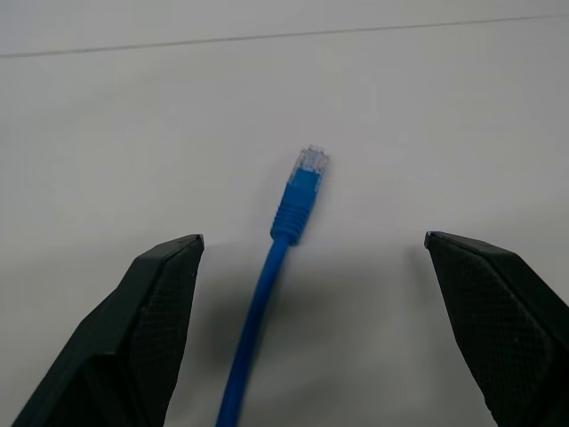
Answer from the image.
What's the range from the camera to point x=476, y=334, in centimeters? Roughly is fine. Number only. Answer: 8
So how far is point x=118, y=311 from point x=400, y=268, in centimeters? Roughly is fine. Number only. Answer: 8
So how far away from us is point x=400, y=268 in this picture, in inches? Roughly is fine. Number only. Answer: 4
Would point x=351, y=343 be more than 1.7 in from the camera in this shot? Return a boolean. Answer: True
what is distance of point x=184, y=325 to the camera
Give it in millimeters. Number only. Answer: 84
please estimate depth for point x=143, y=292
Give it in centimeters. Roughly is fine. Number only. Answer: 7
